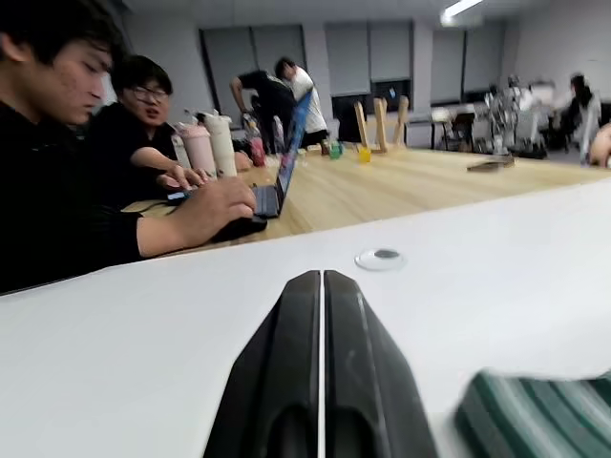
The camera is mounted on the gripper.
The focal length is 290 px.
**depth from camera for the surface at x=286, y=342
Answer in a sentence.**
The photo places the surface at x=286, y=342 at a depth of 6.3 cm.

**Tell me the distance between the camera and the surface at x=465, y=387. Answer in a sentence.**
The range from the camera to the surface at x=465, y=387 is 15.6 cm.

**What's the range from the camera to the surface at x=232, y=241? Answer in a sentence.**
The estimated depth of the surface at x=232, y=241 from the camera is 41.6 cm.

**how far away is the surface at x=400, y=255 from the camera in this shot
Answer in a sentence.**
By my estimate, the surface at x=400, y=255 is 29.6 cm from the camera.

